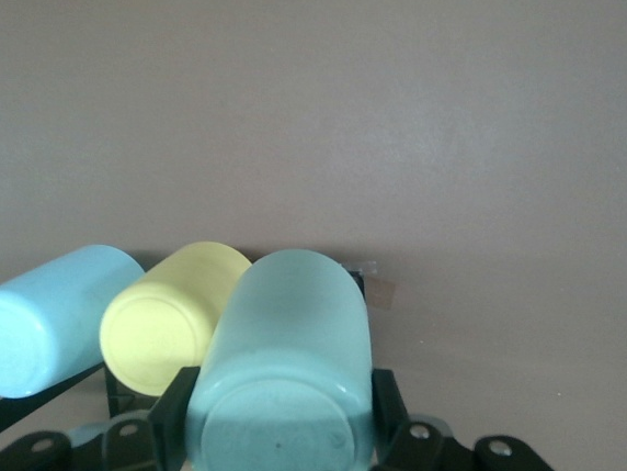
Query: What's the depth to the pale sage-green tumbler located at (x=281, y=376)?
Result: 113 millimeters
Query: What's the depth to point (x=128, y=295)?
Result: 202 millimeters
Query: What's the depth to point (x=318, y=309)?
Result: 145 millimeters
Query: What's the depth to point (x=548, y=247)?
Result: 337 millimeters
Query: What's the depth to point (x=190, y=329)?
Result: 200 millimeters
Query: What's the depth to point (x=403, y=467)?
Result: 98 millimeters
